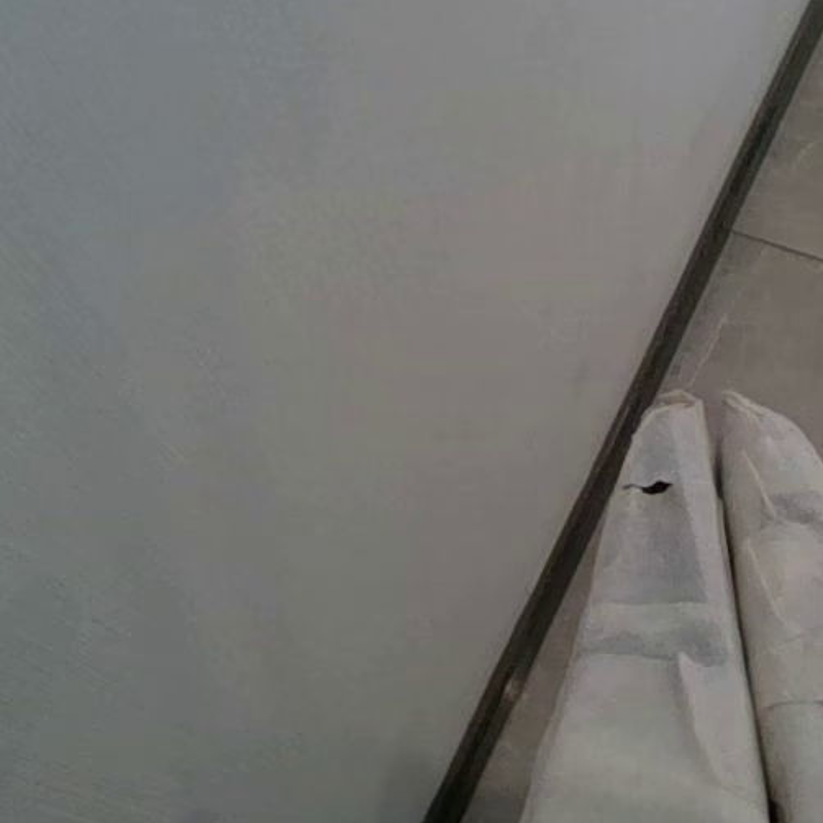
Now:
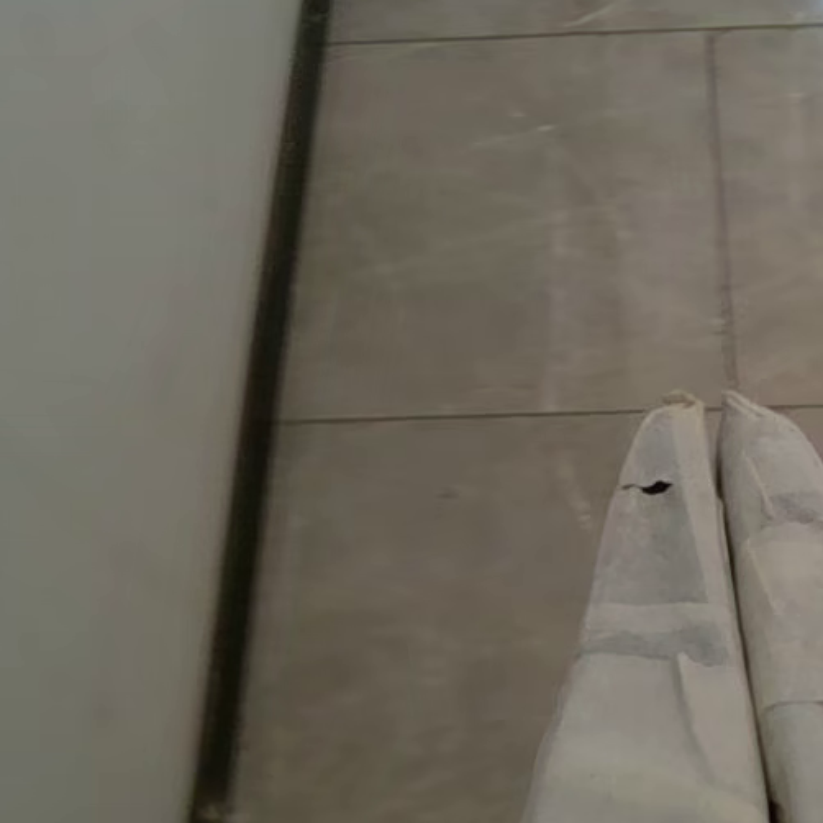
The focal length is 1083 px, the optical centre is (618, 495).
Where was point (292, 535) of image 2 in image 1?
[715, 329]
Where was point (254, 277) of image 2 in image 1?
[760, 99]
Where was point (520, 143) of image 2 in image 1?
out of view
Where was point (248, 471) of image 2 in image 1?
[700, 260]
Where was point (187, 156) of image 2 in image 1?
out of view
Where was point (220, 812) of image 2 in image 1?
[588, 528]
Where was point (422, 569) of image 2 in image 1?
[821, 399]
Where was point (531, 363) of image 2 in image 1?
out of view
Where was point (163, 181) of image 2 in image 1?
out of view
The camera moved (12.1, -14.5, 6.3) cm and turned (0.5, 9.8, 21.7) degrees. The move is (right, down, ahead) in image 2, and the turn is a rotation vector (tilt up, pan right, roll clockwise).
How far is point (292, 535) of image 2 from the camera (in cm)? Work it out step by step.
In image 1: (715, 329)
Lens distortion: small
Without the rotation = (715, 329) rotated by (-0.5, -9.8, -21.7) degrees = (467, 348)
Parallax in y = 348 - 535 = -187 px
Pixels from centre = 348 - 495 = -147 px
Depth = (focal length * move down - pixels from centre * move ahead) / parallax = (1083 * (-14.5) - (-147) * 6.3) / (-187) = (-15703.5 - (-926.1)) / (-187) = -14777.4 / (-187) = 79.0 cm
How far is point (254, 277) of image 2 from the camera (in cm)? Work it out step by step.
In image 1: (760, 99)
Lens distortion: small
Without the rotation = (760, 99) rotated by (-0.5, -9.8, -21.7) degrees = (424, 118)
Parallax in x = 424 - 254 = 170 px
Pixels from centre = 424 - 618 = -194 px
Depth = (focal length * move right - pixels from centre * move ahead) / parallax = (1083 * 12.1 - (-194) * 6.3) / 170 = (13104.3 - (-1222.2)) / 170 = 14326.5 / 170 = 84.3 cm
